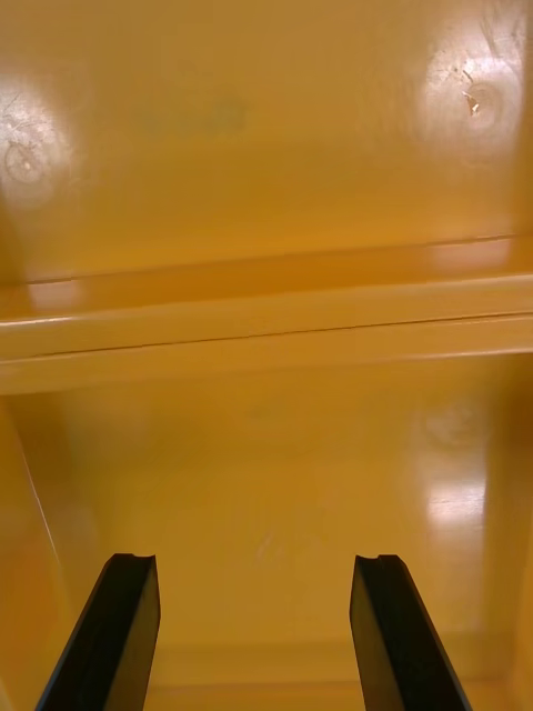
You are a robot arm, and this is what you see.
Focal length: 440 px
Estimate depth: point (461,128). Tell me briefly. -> Roughly 19.6 cm from the viewpoint.
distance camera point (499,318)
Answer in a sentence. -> That's 15.9 cm.
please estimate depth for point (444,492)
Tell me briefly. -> 26.2 cm from the camera.
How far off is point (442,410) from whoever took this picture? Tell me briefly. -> 24.4 cm or so.
